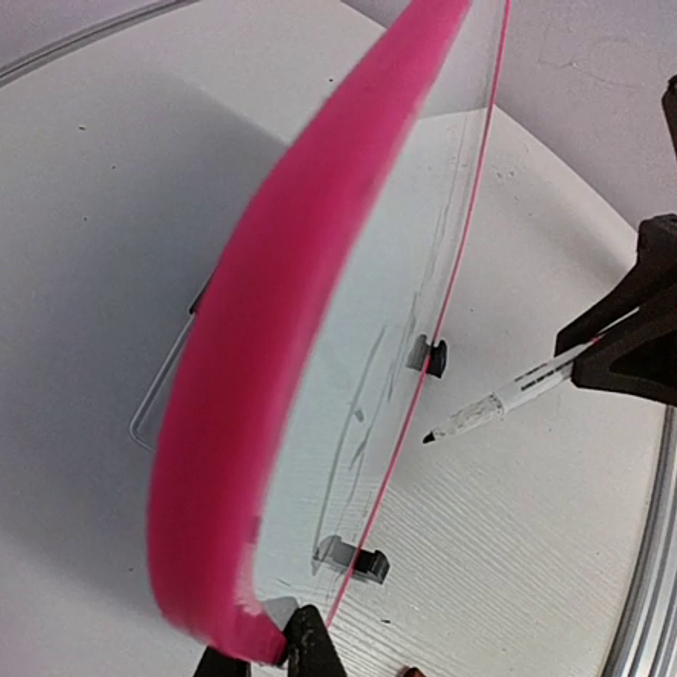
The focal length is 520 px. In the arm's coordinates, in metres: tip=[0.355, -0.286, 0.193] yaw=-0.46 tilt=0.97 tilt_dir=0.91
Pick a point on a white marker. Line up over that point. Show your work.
White marker: at (552, 374)
Spot straight below the gripper: (175, 615)
Error right in the image ≈ 0.120 m
Error up in the image ≈ 0.084 m
Image right, in the arm's axes = (cos(yaw), sin(yaw)) = (cos(-0.46), sin(-0.46)) = (0.896, -0.444)
Image up, in the arm's axes = (-sin(yaw), cos(yaw)) = (0.444, 0.896)
Move = error right × image right + error up × image up = 0.120 × (0.896, -0.444) + 0.084 × (0.444, 0.896) = (0.145, 0.022) m
Goal = tip + move = (0.355, -0.286) + (0.145, 0.022) = (0.500, -0.264) m
Length of the move = √(0.145² + 0.022²) = 0.147 m
Lined up before the move (within 0.02 m)? 0.147 ≥ 0.02, so no
